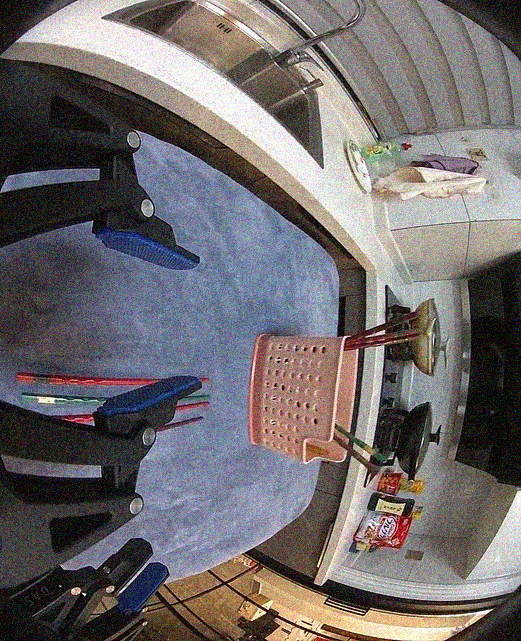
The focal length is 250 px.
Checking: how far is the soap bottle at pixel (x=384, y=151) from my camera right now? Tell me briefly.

About 706 millimeters.

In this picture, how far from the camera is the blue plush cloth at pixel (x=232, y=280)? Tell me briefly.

351 millimeters from the camera.

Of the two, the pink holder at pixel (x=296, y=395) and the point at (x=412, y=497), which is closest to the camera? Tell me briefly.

Going with the pink holder at pixel (x=296, y=395).

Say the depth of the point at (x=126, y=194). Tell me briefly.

Somewhere near 63 millimeters.

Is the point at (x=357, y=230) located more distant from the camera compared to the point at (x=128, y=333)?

Yep

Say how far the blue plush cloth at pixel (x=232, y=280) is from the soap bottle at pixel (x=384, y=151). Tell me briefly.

It comes to 877 millimeters.

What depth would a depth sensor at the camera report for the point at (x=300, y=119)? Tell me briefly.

505 millimeters or so.

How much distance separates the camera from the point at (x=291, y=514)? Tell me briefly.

Approximately 473 millimeters.

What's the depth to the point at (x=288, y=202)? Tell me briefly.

478 millimeters.

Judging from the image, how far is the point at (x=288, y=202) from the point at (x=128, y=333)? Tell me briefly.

408 millimeters

